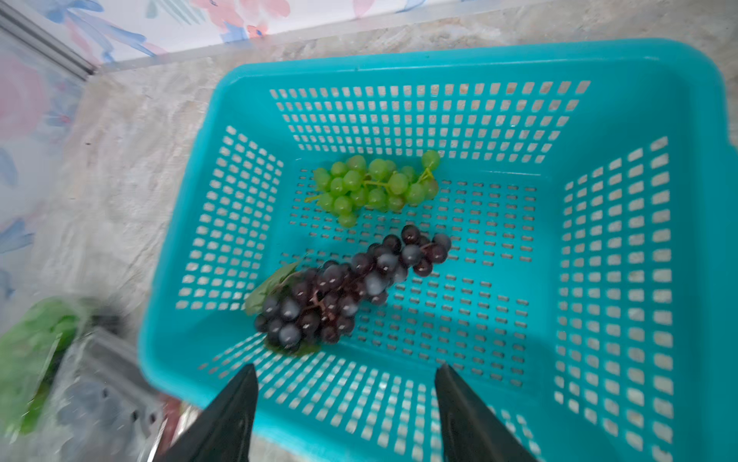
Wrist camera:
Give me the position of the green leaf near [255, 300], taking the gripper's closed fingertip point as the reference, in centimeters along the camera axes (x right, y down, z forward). (-10.3, 1.5, 16.5)
